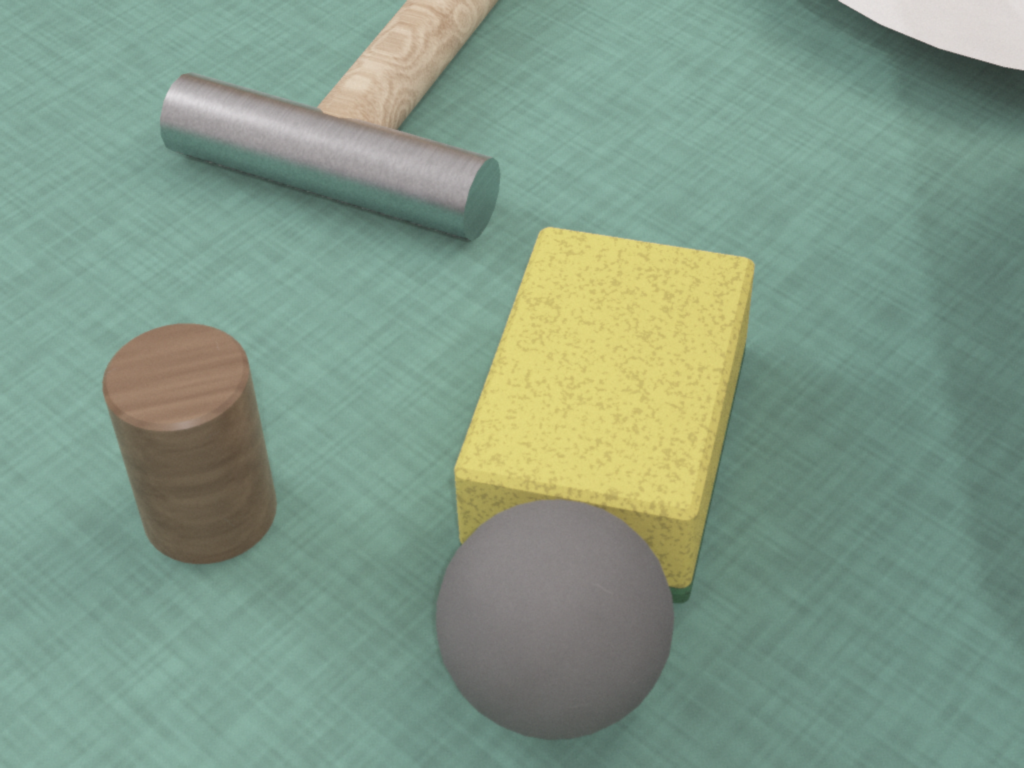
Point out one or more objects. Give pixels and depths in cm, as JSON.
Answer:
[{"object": "hammer", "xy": [352, 128], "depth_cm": 53.5}, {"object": "sponge", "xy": [613, 390], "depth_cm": 44.1}]

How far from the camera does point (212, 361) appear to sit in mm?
426

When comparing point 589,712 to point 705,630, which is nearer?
point 589,712

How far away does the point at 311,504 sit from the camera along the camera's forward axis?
1.534ft

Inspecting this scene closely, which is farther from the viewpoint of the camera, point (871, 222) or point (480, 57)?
point (480, 57)

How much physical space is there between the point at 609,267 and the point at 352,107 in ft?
0.394

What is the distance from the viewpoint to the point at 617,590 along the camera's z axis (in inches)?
15.08

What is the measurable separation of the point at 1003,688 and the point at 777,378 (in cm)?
11.5

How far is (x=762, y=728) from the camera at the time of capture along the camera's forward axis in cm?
41.7

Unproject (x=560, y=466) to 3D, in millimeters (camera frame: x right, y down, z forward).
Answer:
(12, 21, 425)

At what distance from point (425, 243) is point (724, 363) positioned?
0.422 ft

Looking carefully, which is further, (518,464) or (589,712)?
(518,464)

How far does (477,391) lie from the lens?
494mm

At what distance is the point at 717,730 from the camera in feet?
1.367

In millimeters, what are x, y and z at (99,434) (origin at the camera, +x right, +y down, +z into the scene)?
(-118, 14, 487)

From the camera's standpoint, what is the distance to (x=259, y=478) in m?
0.445

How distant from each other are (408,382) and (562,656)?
14.0 cm

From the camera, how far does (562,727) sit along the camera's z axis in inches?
15.32
